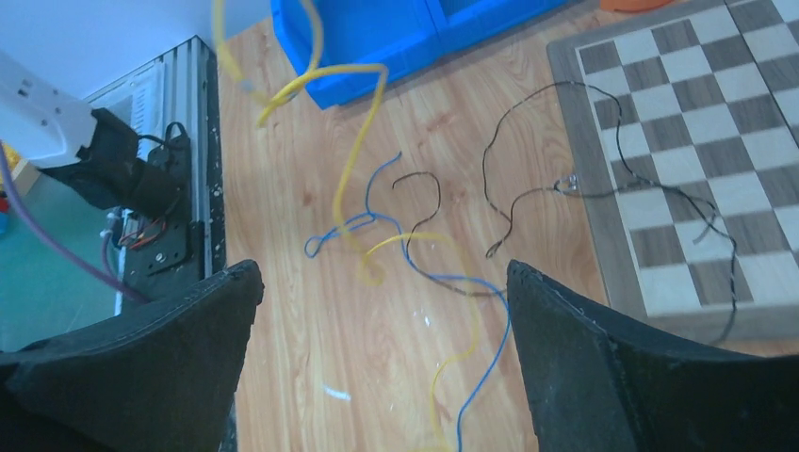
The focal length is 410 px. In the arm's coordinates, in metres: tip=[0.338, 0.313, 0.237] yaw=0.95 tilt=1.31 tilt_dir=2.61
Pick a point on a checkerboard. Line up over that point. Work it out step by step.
Checkerboard: pixel (697, 71)
Spot straight below the gripper: (472, 347)
Gap right in the image ≈ 0.208 m
Gap up in the image ≈ 0.206 m
Image right, in the arm's axes = (cos(yaw), sin(yaw)) = (cos(0.95), sin(0.95)) = (0.582, 0.813)
Image up, in the arm's axes = (-sin(yaw), cos(yaw)) = (-0.813, 0.582)
Move = gap right × image right + gap up × image up = 0.208 × (0.582, 0.813) + 0.206 × (-0.813, 0.582) = (-0.046, 0.289) m
Target = tip + move = (0.338, 0.313) + (-0.046, 0.289) = (0.292, 0.602) m
Length of the move = √((-0.046)² + 0.289²) = 0.293 m
Lined up to begin with (within 0.02 m)? 0.293 ≥ 0.02, so no
